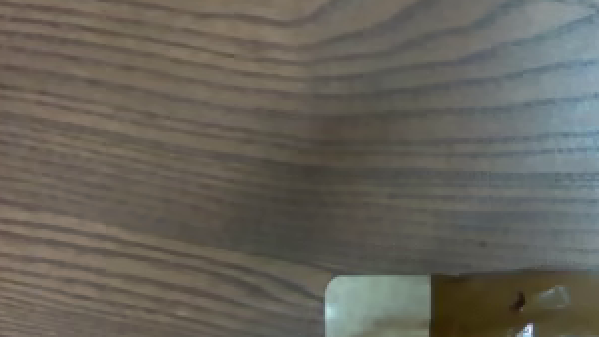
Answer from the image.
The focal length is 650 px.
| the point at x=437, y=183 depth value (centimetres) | 25.8 |
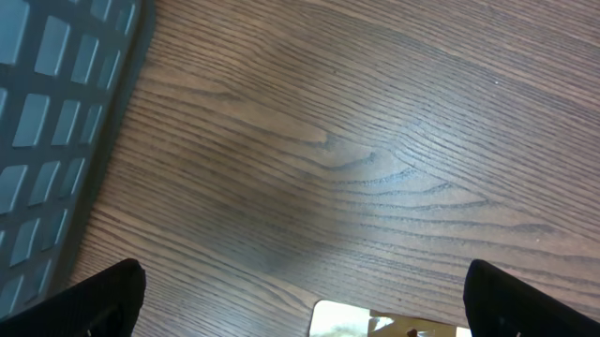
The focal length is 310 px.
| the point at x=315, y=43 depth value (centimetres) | 23.2 |
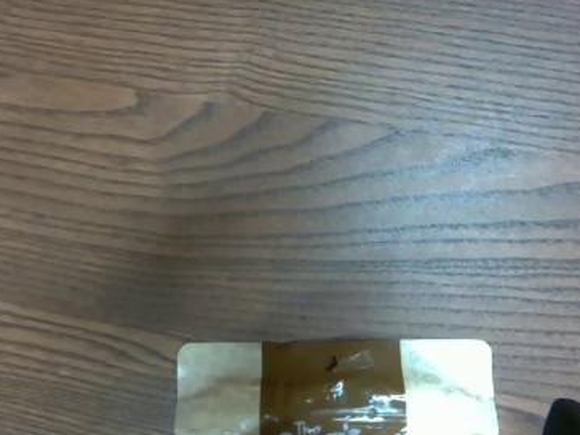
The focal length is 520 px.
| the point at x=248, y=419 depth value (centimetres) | 24.7 |
